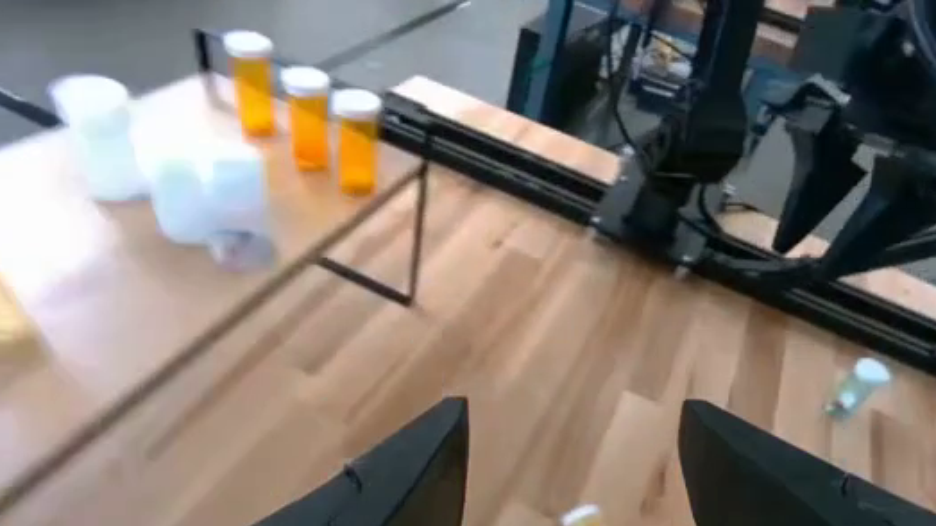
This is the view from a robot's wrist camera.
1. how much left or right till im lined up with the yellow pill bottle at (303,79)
15.0cm left
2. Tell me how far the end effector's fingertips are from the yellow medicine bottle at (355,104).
30.3cm
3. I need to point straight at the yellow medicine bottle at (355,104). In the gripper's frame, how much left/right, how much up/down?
11.7cm left / 6.2cm up
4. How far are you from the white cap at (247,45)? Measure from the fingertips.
37.9cm
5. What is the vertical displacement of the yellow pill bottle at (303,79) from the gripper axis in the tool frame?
7.7cm up
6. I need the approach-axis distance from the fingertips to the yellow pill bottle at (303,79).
28.4cm
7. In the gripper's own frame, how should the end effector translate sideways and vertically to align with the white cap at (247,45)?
19.3cm left / 9.9cm up
